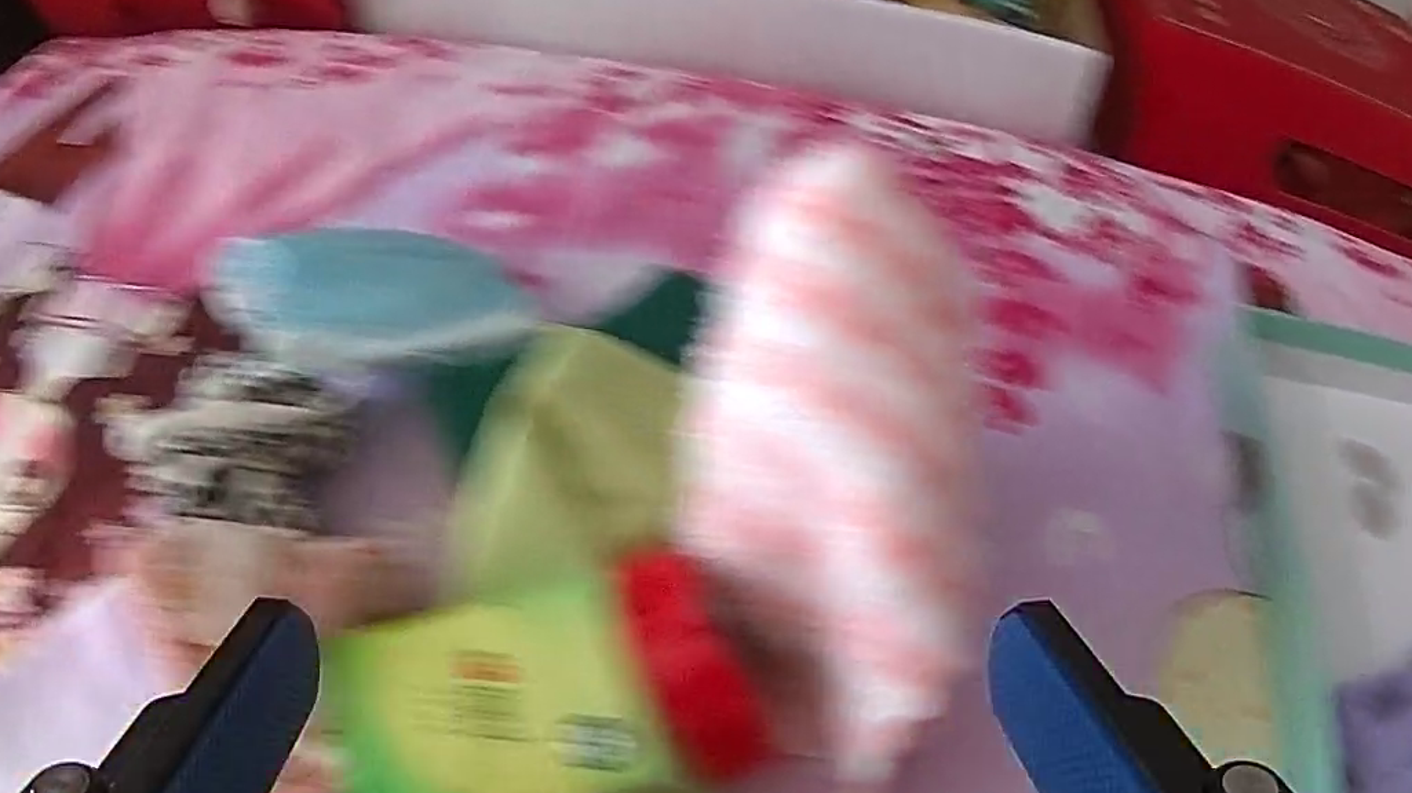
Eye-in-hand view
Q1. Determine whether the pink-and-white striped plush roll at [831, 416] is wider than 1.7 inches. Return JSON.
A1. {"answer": true}

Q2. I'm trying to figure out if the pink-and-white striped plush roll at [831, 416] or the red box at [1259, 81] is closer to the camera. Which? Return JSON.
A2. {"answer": "pink-and-white striped plush roll"}

